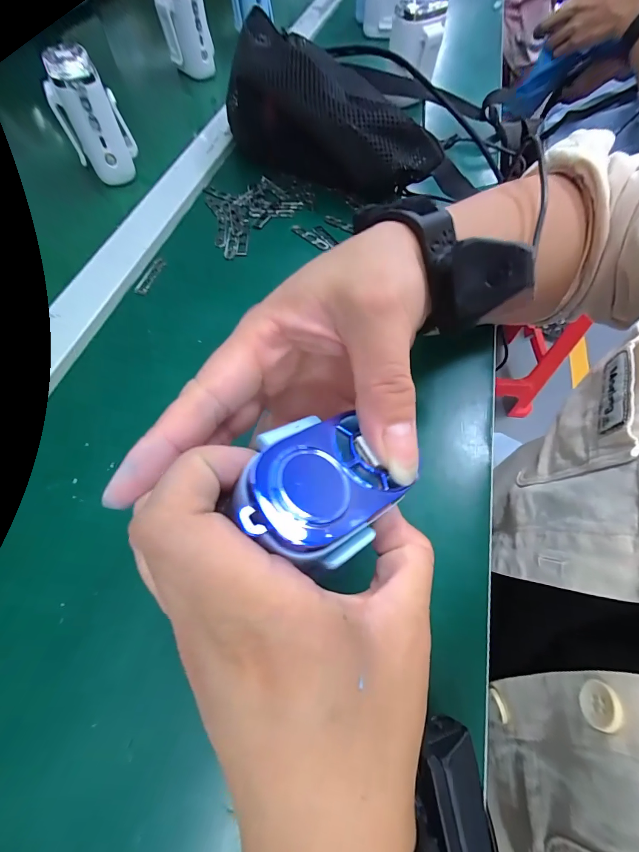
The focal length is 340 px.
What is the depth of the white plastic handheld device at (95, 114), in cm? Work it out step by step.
Edge pixels: (51, 46), (127, 183)
Physical size ≈ 14.8 cm
Apparent size = √((127 − 51)² + (183 − 46)²) = 157 px
Depth = focal length × physical size ÷ apparent size = 340 × 14.8 ÷ 157 = 32.1 cm
